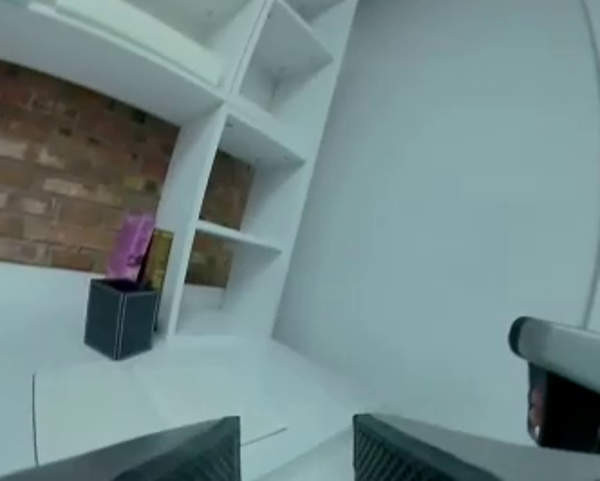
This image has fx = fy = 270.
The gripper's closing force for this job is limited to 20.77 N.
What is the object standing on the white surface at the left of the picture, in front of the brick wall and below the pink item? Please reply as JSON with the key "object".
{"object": "black pen holder with light stitched edges"}
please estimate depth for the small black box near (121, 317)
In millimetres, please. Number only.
371
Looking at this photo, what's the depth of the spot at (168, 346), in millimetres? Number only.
486
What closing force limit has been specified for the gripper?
20.77 N
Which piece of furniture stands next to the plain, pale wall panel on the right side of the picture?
The white shelving unit stands next to the plain, pale wall panel.
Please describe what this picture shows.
The picture shows a tilted view of a white desk and shelving unit against a brick wall, with a dark holder and some colourful items on the desk and gripper jaws at the bottom edge.
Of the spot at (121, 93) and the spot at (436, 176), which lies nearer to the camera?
spot at (121, 93)
